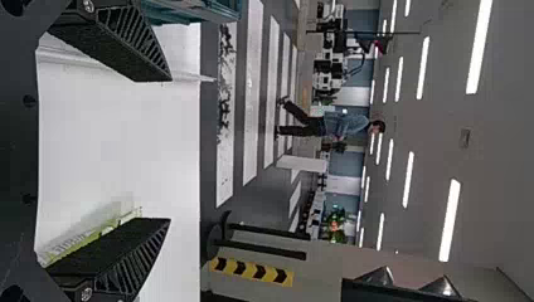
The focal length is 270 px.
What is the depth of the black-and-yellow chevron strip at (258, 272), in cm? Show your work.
Real span ~ 76.2 cm
Edges: (211, 263), (292, 279)
Span in the image = sqrt((292 - 211)**2 + (279 - 263)**2) = 83 px
Distance = focal length * real span / span in the image = 270 * 76.2 / 83 = 247.9 cm
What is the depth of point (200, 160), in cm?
223.1
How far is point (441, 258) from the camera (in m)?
3.840
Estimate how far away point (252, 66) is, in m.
3.259
